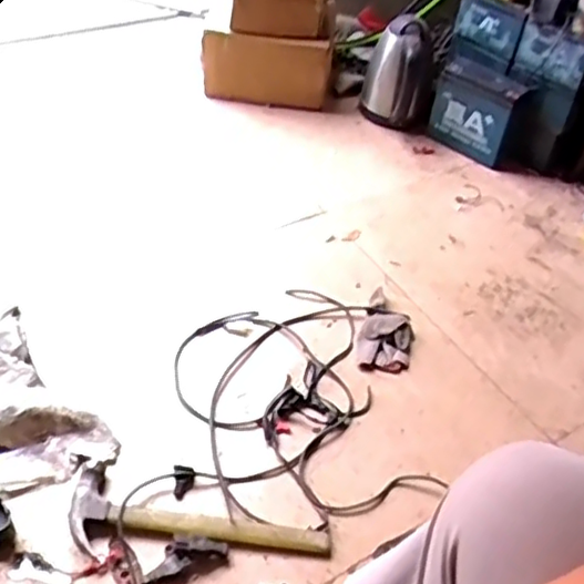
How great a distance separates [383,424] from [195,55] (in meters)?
1.078

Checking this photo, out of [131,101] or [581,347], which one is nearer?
[581,347]

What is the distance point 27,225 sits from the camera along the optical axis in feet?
4.095

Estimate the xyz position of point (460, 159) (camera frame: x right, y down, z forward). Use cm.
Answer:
(37.7, -29.7, 156.5)

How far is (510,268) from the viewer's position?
1316 mm

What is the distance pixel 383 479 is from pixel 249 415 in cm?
20.9

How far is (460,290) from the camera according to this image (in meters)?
1.267

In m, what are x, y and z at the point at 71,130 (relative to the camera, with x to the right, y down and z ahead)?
(-0.487, -0.357, 1.567)

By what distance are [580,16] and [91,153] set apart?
101.5 centimetres

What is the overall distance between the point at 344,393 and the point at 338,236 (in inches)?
14.75

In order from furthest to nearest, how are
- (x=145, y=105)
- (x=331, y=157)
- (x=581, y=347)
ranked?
(x=145, y=105) > (x=331, y=157) > (x=581, y=347)

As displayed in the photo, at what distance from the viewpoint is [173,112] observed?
1610 mm

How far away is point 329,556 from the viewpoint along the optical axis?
0.862 metres

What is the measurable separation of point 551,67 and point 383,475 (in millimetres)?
960

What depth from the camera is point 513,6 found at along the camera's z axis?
1.466 meters

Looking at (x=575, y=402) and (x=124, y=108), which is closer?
(x=575, y=402)

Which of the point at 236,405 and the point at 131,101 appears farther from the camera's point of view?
the point at 131,101

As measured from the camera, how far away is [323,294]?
1.203m

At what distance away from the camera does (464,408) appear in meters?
1.055

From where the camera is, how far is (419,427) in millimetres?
1025

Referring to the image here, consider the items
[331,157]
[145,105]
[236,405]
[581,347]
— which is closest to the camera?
[236,405]

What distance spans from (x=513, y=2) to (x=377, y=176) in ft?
1.510

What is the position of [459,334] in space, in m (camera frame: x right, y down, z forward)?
(0.282, 0.071, 1.172)
